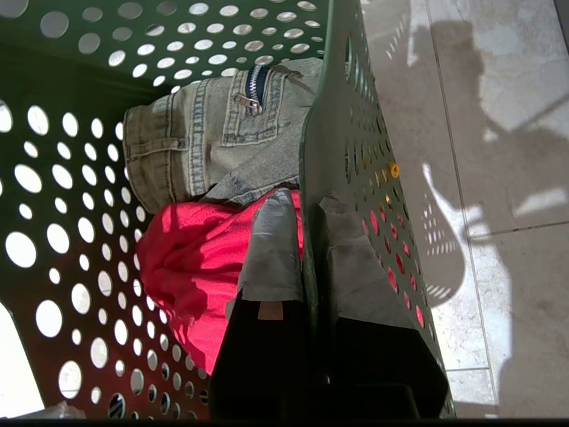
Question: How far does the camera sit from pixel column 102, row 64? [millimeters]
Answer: 245

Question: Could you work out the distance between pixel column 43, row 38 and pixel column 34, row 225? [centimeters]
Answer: 10.5

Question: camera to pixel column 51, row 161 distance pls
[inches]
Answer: 8.7

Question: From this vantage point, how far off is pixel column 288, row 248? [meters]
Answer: 0.103

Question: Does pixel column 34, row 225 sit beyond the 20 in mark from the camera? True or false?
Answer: False.

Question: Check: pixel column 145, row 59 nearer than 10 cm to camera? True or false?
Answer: False.

